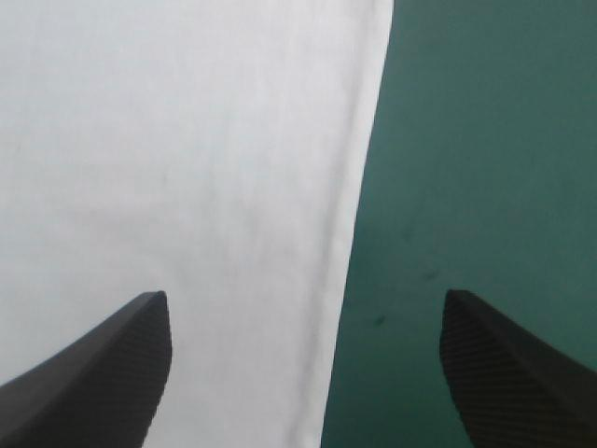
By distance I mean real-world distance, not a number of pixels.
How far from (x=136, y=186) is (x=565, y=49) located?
0.720ft

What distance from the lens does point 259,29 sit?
22.0cm

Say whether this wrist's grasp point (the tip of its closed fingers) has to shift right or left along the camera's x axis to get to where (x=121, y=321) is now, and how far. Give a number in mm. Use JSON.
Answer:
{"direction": "left", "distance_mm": 39}

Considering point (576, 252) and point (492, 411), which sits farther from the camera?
point (576, 252)

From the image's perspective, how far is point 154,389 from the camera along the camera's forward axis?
0.363ft

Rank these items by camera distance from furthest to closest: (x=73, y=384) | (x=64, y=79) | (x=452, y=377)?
(x=64, y=79) → (x=452, y=377) → (x=73, y=384)

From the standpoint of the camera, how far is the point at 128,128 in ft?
0.71

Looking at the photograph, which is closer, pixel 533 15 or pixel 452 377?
pixel 452 377

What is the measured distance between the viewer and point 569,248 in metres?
0.23

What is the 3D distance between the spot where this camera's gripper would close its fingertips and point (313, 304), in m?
0.11

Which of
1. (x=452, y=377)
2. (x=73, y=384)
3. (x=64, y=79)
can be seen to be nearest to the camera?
(x=73, y=384)

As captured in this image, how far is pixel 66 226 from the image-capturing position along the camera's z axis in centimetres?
21.8

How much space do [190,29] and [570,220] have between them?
0.685 ft

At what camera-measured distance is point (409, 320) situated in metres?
0.23

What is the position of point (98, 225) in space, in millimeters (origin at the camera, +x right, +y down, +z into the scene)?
(-94, 11, 220)

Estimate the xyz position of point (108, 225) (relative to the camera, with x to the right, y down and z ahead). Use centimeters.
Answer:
(-9.0, 1.1, 22.0)

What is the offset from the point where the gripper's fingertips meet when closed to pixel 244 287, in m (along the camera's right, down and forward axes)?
(-0.027, 0.010, 0.104)

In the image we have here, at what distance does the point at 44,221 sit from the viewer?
0.22 meters

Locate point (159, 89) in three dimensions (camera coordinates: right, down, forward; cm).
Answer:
(-6.5, -5.3, 21.8)

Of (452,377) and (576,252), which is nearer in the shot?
(452,377)

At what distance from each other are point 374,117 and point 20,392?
0.19m

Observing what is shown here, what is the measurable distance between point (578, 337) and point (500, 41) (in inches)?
6.07

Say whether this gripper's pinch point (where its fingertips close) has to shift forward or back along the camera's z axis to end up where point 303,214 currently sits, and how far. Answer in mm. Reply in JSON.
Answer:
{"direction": "forward", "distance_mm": 104}

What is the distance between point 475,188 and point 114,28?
189 millimetres

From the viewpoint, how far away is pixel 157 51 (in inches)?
8.55

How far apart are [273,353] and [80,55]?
6.62 inches

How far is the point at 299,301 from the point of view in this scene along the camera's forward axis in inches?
9.00
